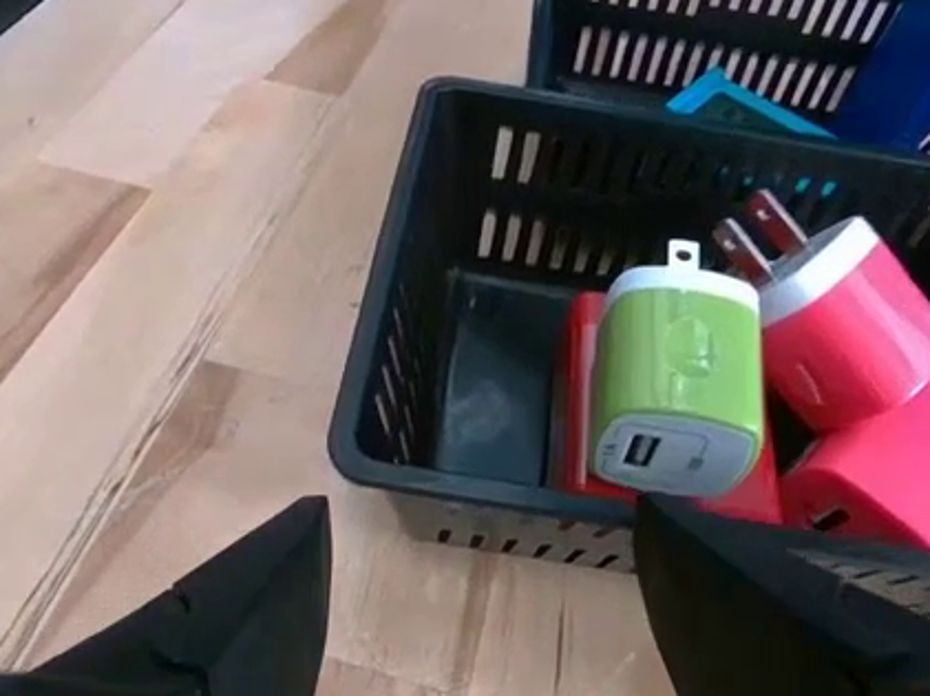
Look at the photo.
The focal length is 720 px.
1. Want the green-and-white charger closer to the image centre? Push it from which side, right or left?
right
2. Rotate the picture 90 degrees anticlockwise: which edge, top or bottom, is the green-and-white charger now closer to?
top
